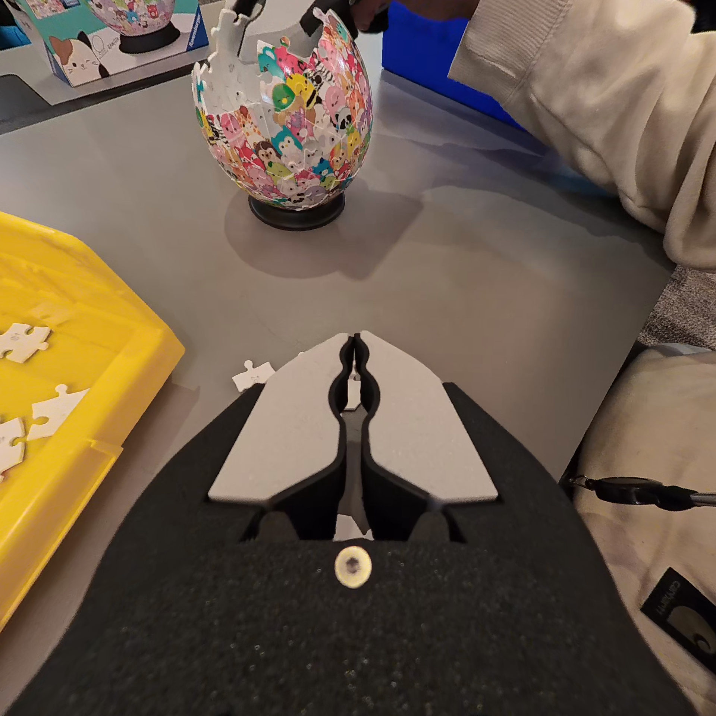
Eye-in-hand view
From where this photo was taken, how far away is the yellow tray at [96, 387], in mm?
146 millimetres.

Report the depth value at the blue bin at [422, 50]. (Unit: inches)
15.0 inches.

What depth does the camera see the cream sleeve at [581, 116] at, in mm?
252 millimetres.

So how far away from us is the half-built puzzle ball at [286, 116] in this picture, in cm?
18.2 centimetres.

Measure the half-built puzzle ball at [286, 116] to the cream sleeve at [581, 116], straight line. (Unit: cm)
24.7 centimetres.

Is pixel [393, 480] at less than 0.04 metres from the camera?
No.

